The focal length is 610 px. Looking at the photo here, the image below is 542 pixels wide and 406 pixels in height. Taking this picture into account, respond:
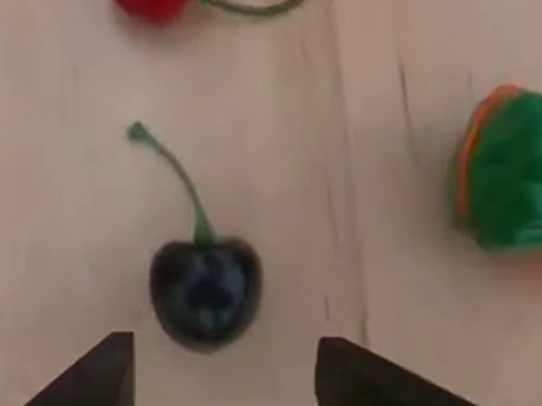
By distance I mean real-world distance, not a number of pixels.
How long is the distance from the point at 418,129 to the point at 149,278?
7.3 cm

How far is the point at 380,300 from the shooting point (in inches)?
5.93

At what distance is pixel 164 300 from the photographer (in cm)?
12.8

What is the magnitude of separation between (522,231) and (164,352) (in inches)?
3.18

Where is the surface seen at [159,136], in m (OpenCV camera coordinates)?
(-0.027, -0.016, 0.147)

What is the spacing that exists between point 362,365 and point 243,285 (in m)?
0.042

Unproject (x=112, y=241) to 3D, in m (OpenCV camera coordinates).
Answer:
(-0.039, 0.009, 0.144)

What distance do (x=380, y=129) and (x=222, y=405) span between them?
0.077 meters

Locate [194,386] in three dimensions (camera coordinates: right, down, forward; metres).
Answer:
(-0.019, 0.045, 0.143)

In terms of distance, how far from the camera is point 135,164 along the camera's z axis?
145mm

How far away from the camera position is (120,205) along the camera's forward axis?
14.4 cm

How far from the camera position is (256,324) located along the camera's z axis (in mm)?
146

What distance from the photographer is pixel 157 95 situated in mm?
147

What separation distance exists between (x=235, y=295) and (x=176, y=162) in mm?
38

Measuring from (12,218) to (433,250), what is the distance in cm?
10.2

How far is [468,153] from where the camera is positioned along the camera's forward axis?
0.430 ft

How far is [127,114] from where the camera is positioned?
146mm

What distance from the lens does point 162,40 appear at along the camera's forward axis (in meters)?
0.148
